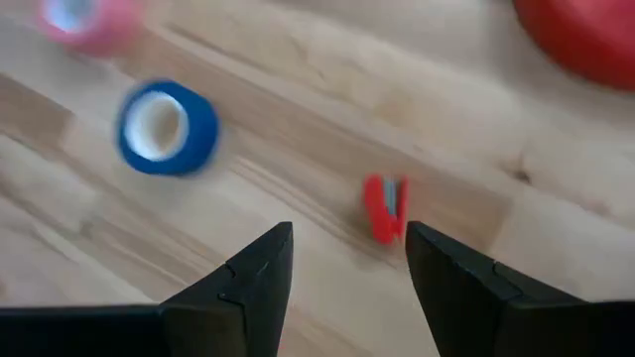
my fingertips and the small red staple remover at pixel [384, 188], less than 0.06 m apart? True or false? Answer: false
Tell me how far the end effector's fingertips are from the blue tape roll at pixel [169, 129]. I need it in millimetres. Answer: The gap between the jaw tips and the blue tape roll at pixel [169, 129] is about 180 mm.
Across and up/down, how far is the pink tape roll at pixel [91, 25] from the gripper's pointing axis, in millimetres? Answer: The sideways and vertical offset from the gripper's axis to the pink tape roll at pixel [91, 25] is 173 mm left and 79 mm up.
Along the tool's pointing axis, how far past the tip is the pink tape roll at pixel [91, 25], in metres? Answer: Only counting the approach direction, the pink tape roll at pixel [91, 25] is forward of the fingertip plane by 0.15 m.
